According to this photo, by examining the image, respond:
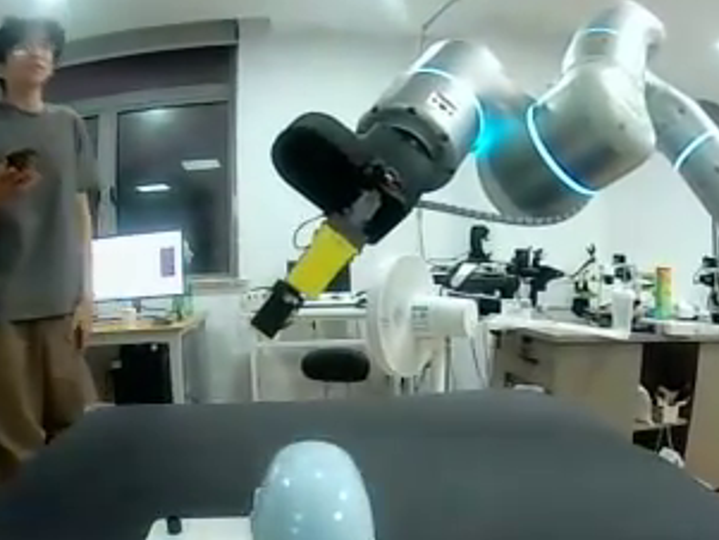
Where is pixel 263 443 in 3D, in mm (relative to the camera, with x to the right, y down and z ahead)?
(-102, 184, 509)

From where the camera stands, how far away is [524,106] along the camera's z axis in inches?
17.63

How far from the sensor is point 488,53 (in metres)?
0.494

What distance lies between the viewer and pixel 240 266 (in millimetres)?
2741

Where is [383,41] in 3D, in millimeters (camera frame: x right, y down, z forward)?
(170, -1415, 2872)

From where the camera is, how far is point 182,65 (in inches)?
111.38

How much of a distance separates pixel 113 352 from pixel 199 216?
3.251ft

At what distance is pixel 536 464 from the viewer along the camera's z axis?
1.440 feet

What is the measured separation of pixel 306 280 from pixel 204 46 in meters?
3.036

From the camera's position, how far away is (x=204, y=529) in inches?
12.07

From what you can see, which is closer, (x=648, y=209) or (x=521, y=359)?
(x=521, y=359)

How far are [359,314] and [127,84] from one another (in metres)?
2.079

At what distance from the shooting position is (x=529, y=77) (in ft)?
9.254

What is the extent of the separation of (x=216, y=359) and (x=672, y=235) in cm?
301.1

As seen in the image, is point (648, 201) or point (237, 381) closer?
point (237, 381)

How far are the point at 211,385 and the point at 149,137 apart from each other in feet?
5.095

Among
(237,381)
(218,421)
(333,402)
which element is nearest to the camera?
(218,421)

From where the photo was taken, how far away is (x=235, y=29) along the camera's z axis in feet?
9.117

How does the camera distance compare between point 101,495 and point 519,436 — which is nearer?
point 101,495

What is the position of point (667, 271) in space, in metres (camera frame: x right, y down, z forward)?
(1.047, -0.051, 1.489)

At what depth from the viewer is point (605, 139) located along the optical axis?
367 mm

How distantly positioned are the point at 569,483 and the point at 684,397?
4.890ft

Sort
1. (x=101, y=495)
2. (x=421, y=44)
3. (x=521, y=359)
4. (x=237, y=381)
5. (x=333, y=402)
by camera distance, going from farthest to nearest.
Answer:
(x=421, y=44)
(x=237, y=381)
(x=521, y=359)
(x=333, y=402)
(x=101, y=495)
